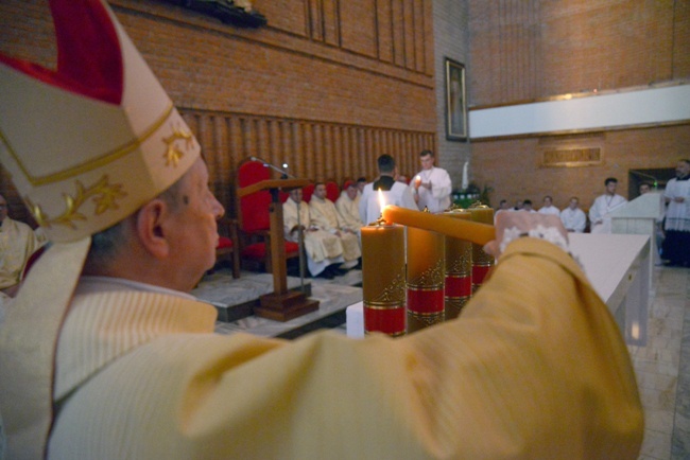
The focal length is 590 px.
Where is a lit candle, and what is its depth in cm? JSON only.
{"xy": [383, 278], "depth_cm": 129.3}
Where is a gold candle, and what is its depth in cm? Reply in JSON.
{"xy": [441, 224], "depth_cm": 118.3}
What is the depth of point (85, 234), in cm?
106.9
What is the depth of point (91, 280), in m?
1.072
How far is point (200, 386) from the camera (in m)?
0.982
